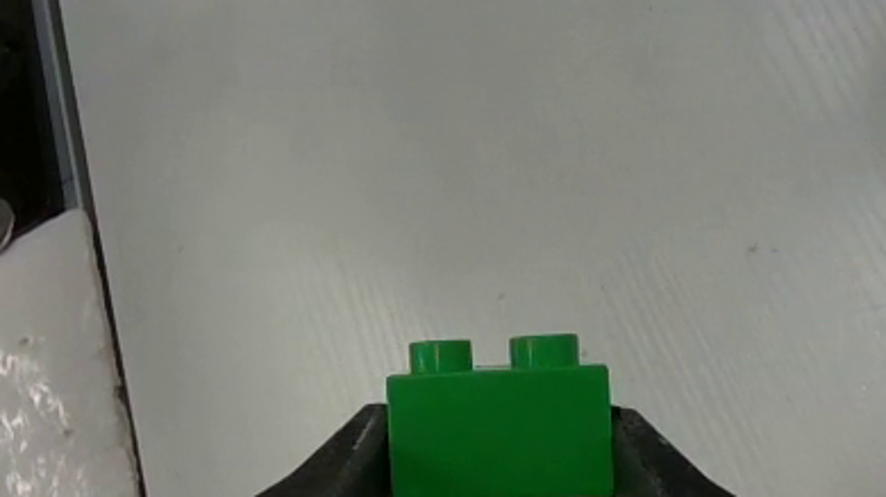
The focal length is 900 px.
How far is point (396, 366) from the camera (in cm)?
34.3
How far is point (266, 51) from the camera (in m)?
0.408
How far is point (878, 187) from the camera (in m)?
0.297
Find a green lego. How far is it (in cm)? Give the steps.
Pixel: (514, 434)
Edges: (390, 427), (610, 414)
Size in pixels = sqrt((610 - 390)^2 + (427 - 414)^2) = 220 px
Real size ≈ 3.1 cm
Distance from the camera = focal length * real size / size in pixels = 900 * 3.1 / 220 = 12.7 cm
